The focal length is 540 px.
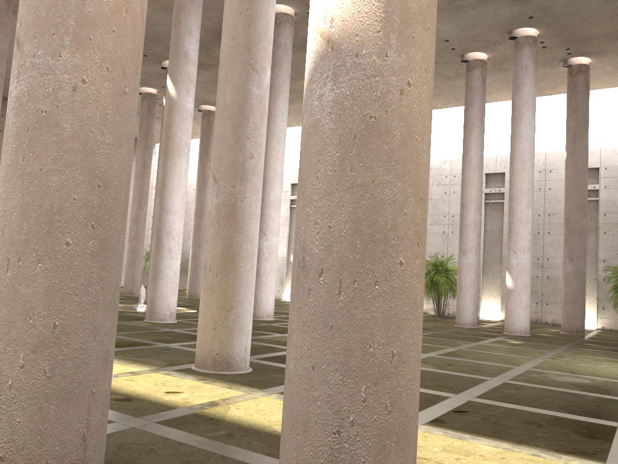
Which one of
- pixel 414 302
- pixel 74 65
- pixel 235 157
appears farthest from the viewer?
pixel 235 157

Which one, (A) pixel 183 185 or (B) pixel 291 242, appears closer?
(A) pixel 183 185

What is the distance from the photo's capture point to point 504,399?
7.03 meters

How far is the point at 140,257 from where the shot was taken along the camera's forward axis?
26632mm

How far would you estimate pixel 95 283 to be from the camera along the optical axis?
3.33 meters

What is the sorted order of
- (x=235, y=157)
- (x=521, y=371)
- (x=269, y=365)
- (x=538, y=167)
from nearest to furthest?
(x=235, y=157) → (x=269, y=365) → (x=521, y=371) → (x=538, y=167)

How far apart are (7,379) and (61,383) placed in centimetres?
29

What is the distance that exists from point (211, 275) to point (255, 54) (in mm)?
3341

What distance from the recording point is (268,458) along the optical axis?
4.13 metres

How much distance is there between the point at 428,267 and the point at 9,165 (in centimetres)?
2440

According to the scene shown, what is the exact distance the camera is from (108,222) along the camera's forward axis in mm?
3415

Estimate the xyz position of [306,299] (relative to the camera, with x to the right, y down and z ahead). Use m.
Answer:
(-0.02, 0.38, 2.97)

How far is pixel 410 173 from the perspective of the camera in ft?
9.76

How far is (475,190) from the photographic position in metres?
20.3

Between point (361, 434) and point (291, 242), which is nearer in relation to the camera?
point (361, 434)

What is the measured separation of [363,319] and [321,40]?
1.62 meters

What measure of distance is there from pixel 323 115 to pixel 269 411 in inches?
142

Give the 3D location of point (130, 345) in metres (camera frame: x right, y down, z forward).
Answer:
(-3.22, 2.04, 9.62)

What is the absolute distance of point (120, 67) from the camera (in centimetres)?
347

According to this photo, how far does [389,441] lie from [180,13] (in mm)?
14642

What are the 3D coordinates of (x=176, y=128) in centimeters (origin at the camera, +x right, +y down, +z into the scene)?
(-362, -283, 1464)

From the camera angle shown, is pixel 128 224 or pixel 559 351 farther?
pixel 128 224

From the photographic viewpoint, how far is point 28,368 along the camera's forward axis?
122 inches
